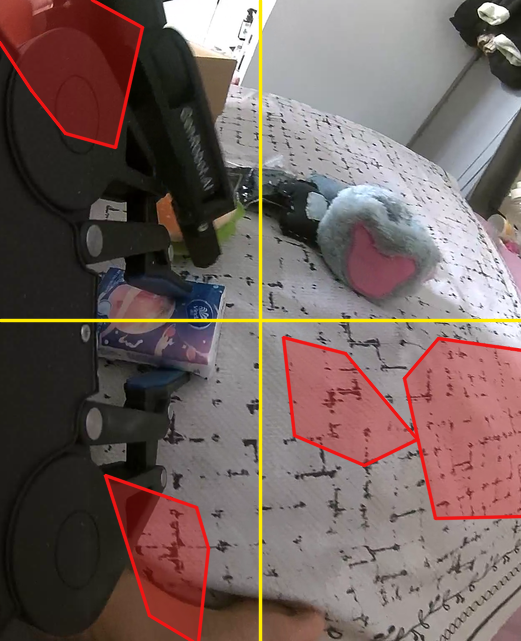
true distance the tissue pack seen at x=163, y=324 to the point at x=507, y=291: 467 millimetres.
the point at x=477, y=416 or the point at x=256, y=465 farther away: The point at x=477, y=416.
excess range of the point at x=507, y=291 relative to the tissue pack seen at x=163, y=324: 224 millimetres.
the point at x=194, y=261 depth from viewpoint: 161 millimetres.
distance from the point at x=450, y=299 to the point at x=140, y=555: 337 millimetres.
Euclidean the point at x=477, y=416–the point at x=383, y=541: 137 millimetres.
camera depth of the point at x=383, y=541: 137 millimetres.
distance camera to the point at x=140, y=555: 102 millimetres.
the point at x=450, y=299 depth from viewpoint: 284 millimetres.
